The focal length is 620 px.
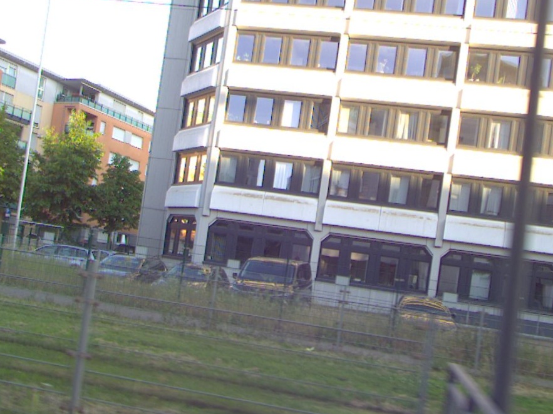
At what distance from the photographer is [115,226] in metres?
60.7

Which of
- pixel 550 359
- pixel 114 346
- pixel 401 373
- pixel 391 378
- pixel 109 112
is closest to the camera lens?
pixel 114 346

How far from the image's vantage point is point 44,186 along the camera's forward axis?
111ft

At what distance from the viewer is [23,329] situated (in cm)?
890

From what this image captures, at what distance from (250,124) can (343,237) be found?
25.0 feet

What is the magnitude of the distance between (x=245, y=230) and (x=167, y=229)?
4559 millimetres

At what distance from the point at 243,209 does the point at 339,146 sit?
5.86 meters

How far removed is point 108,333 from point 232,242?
74.0 ft

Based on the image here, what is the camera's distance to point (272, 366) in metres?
8.64

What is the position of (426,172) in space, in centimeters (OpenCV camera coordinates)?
(748, -161, 3103)

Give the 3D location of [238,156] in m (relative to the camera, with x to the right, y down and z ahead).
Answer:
(-2.01, -2.58, 32.95)

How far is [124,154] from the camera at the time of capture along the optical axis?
234ft

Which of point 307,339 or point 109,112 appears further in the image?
point 109,112

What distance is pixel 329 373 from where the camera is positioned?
29.7 ft

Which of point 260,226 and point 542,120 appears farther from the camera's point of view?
point 260,226

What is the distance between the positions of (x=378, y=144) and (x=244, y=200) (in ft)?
24.1

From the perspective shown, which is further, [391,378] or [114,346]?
[391,378]

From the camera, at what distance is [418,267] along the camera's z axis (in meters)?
34.7

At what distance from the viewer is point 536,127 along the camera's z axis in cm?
310

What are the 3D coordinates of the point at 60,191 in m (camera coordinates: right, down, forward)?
(-11.88, -0.79, 34.12)

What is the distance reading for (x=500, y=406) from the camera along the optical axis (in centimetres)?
843

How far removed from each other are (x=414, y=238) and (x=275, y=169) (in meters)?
7.94

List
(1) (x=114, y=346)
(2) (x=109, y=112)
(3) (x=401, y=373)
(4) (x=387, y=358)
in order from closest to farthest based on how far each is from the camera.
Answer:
(1) (x=114, y=346)
(3) (x=401, y=373)
(4) (x=387, y=358)
(2) (x=109, y=112)
